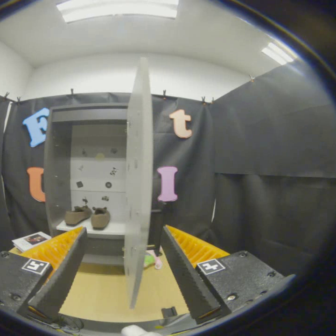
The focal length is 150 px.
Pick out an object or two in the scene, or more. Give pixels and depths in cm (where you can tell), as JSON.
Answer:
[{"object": "shoe cabinet", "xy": [59, 163], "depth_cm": 60.5}, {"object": "floor", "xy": [99, 294]}, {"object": "booklet", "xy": [32, 240], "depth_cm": 52.9}]

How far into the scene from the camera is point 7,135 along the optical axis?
709mm

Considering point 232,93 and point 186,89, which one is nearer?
point 232,93

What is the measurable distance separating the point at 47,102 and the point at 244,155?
1.652 metres

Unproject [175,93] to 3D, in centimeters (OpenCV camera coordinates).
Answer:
(12.0, -80.3, 129.6)

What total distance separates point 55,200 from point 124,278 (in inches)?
23.12

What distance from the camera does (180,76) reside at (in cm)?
134.1

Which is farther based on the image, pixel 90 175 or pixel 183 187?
pixel 183 187

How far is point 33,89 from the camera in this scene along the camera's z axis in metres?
0.889

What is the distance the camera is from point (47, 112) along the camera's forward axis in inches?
34.95

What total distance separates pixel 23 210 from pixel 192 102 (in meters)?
1.838

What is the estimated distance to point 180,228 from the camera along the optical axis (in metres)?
1.259

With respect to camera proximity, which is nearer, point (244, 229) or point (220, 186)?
point (244, 229)

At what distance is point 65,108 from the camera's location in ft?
1.634

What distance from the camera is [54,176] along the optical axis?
535 millimetres

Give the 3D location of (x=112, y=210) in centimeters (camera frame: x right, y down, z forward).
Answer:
(-31.3, 28.4, 81.3)

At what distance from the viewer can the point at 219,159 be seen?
1.275 m

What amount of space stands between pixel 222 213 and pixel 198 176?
425 millimetres
